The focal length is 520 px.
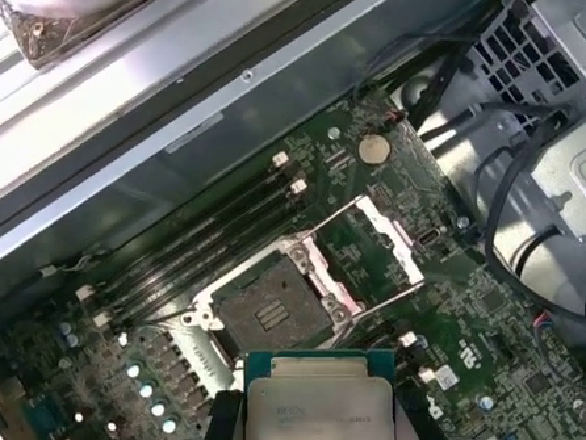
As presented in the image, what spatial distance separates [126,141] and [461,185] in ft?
0.777

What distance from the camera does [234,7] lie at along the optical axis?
1.220ft

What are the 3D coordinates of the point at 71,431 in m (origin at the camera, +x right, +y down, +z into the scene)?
(-0.135, 0.129, 0.317)

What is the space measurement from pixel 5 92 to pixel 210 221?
0.603 feet

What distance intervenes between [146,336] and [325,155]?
164 millimetres

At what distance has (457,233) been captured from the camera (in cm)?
33.6

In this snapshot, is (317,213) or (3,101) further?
(3,101)

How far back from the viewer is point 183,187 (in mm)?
307

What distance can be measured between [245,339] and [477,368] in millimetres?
148

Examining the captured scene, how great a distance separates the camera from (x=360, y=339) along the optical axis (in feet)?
1.074

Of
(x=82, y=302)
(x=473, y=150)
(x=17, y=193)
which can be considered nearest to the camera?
(x=17, y=193)

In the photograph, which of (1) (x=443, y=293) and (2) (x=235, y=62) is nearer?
(2) (x=235, y=62)

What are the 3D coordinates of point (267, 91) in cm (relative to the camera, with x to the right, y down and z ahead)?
(-1.2, -6.0, 24.0)

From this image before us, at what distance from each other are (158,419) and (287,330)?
10.0cm

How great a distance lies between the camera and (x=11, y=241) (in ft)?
0.623

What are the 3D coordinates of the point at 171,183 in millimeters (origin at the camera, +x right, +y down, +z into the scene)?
(-67, -20, 286)

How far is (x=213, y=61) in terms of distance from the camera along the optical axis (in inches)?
7.53

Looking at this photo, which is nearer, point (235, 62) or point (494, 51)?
point (235, 62)

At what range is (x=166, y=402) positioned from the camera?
1.080 ft

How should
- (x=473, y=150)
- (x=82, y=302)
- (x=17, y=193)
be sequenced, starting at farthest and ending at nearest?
(x=473, y=150) > (x=82, y=302) > (x=17, y=193)

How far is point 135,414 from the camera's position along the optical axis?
0.331 metres

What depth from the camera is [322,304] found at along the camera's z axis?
0.331 metres

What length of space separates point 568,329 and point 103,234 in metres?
0.301
